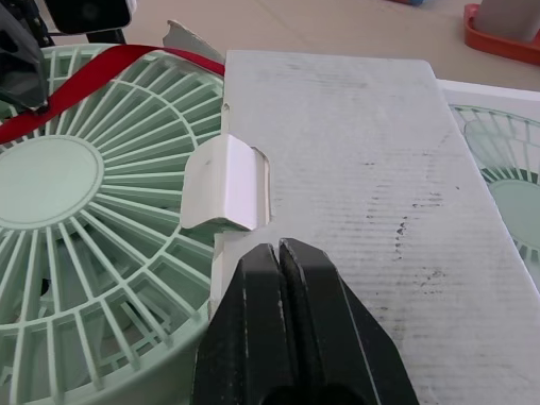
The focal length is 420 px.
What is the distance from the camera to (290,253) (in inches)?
3.45

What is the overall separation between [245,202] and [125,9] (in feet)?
0.518

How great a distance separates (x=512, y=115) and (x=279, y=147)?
0.342 feet

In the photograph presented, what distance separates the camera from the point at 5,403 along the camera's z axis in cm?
9.3

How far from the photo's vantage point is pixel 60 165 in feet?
0.427

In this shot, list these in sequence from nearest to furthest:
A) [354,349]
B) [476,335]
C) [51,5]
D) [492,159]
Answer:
[354,349] < [476,335] < [492,159] < [51,5]

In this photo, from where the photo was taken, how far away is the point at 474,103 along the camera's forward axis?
0.172 m

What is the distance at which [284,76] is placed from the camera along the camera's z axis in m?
0.150

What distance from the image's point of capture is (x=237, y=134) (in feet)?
0.419

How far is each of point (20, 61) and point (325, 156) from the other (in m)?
0.107

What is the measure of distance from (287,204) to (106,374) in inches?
2.48

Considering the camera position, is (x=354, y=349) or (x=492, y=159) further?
(x=492, y=159)

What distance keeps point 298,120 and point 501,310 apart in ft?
0.255

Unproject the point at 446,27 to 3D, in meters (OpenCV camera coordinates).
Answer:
(0.185, -0.184, 0.453)

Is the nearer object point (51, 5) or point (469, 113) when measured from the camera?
point (469, 113)

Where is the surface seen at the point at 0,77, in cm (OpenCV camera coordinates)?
(-8.9, -4.2, 13.3)

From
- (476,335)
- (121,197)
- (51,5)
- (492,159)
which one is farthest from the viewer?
(51,5)

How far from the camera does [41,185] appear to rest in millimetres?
124

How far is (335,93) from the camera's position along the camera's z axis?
148mm

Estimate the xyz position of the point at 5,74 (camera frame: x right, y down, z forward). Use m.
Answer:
(-0.089, -0.043, 0.135)

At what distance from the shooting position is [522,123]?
0.167 metres

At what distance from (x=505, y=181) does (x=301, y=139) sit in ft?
0.229

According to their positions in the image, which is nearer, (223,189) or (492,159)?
(223,189)
